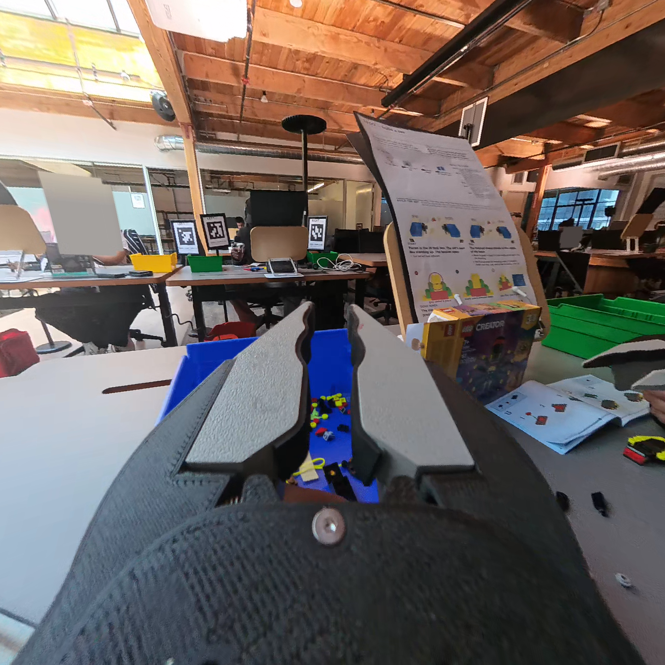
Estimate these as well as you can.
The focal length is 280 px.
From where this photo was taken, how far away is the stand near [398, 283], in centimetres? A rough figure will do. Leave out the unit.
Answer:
42
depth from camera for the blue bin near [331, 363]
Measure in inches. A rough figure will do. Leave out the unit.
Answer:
16
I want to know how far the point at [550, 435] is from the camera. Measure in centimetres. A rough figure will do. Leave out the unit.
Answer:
34
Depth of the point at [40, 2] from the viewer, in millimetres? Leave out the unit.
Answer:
3377
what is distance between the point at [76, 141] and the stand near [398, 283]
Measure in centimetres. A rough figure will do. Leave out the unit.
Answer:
731
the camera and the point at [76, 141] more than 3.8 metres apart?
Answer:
Yep.
